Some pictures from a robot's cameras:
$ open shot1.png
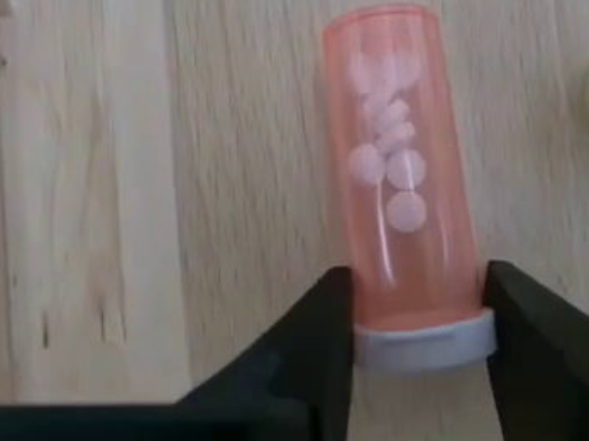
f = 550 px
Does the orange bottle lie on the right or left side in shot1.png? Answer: right
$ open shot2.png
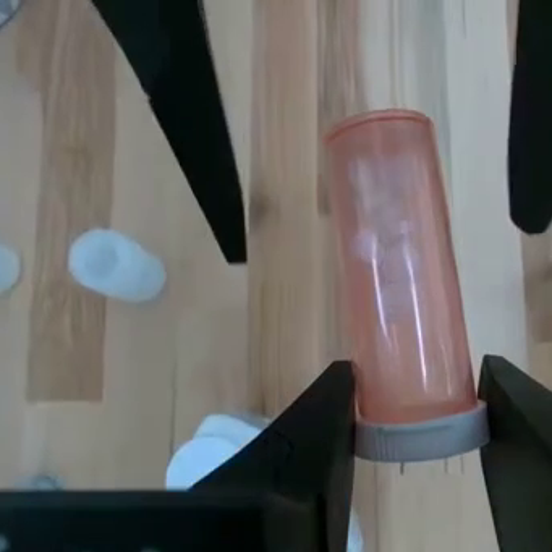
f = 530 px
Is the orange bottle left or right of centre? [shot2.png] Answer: right
